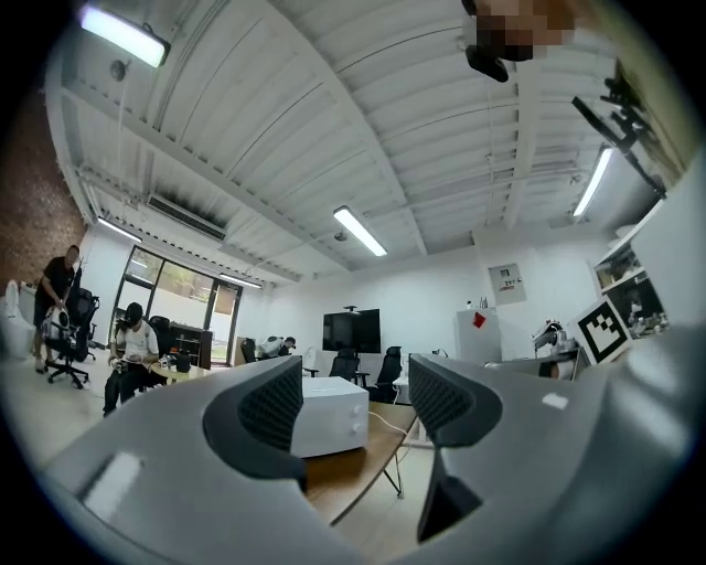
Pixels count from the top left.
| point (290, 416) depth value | 0.066 m |
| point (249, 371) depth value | 0.057 m |
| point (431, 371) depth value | 0.065 m |
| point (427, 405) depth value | 0.066 m |
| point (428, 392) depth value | 0.067 m |
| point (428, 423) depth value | 0.063 m |
